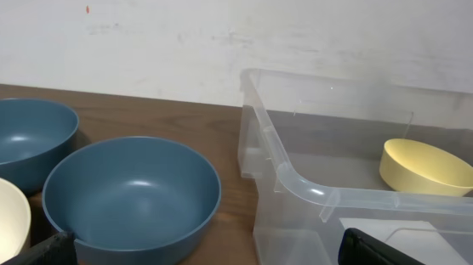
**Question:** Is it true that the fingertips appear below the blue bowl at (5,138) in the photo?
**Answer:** yes

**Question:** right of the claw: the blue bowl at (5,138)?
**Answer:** no

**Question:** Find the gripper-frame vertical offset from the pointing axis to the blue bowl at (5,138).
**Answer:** down by 0.091 m

